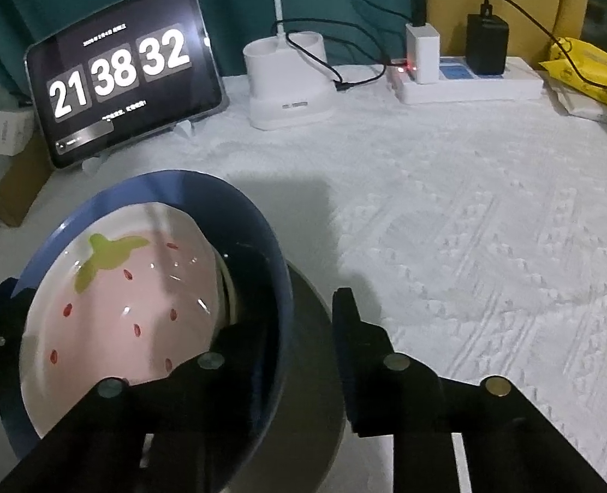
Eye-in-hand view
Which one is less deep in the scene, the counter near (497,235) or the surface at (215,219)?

Closer: the surface at (215,219)

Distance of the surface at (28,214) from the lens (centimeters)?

32.7 cm or so.

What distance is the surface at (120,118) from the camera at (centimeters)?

I'd estimate 33.6 cm.

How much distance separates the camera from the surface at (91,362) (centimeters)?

The surface at (91,362) sits about 14.5 cm away.

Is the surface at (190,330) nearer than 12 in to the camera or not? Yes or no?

Yes

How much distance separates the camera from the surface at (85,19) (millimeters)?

It's 274 mm away.

